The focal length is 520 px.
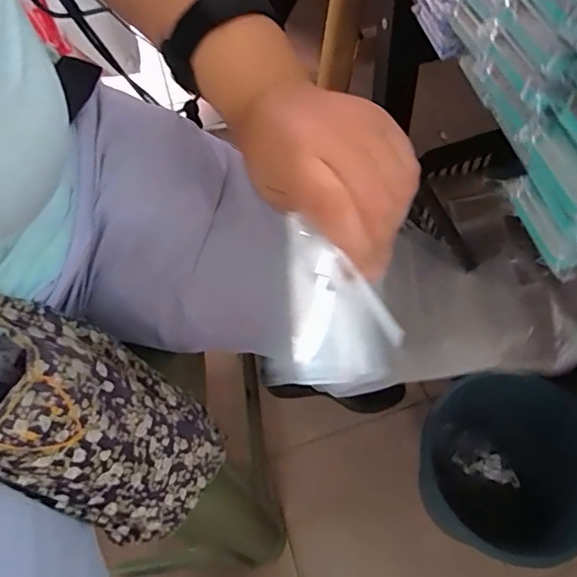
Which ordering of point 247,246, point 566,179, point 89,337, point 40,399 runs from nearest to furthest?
point 566,179 → point 40,399 → point 89,337 → point 247,246

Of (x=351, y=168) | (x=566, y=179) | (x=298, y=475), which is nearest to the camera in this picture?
(x=351, y=168)

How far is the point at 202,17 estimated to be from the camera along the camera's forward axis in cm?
28.2

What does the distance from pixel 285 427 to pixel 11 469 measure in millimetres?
569

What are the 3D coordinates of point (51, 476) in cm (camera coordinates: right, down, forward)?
(-14.7, 11.6, 34.0)

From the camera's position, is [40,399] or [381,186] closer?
[381,186]

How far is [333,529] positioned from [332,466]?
0.299ft

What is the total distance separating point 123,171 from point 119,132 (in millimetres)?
30

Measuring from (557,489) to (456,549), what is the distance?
17.7 centimetres

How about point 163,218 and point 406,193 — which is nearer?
point 406,193

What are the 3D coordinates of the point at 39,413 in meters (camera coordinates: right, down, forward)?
(-0.145, 0.073, 0.317)

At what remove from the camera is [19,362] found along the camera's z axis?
0.346 meters

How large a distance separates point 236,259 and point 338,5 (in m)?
0.479

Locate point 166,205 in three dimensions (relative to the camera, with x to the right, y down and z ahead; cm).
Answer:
(-9.3, -6.4, 39.8)

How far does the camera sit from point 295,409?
871mm

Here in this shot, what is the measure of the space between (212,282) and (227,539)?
38.0 cm

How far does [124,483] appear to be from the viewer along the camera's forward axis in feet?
1.216

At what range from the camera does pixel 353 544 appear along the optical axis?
31.92 inches

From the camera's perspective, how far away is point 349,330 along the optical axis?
0.724ft

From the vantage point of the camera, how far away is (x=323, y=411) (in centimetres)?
88.2

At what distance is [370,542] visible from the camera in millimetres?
815

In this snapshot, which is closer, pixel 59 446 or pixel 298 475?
pixel 59 446

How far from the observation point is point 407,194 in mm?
232
